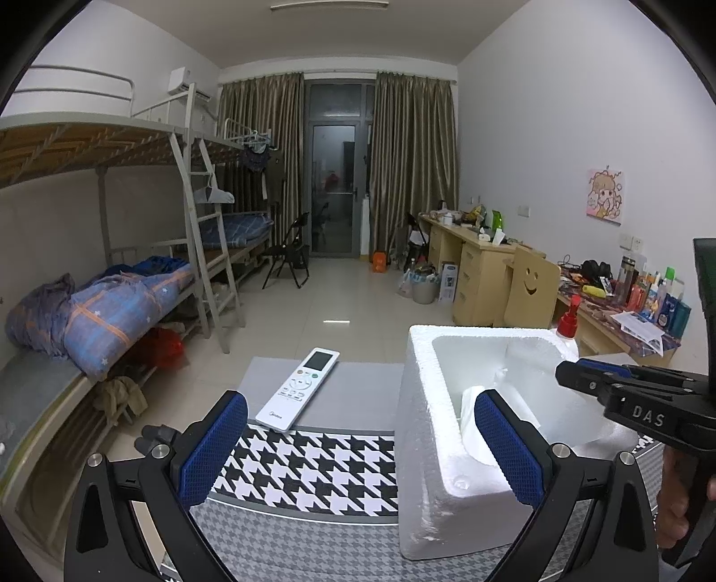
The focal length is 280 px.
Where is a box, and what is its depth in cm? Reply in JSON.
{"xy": [448, 280], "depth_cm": 249.1}
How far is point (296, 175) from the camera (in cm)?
321.9
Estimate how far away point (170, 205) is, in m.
2.335
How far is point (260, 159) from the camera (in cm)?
230.5
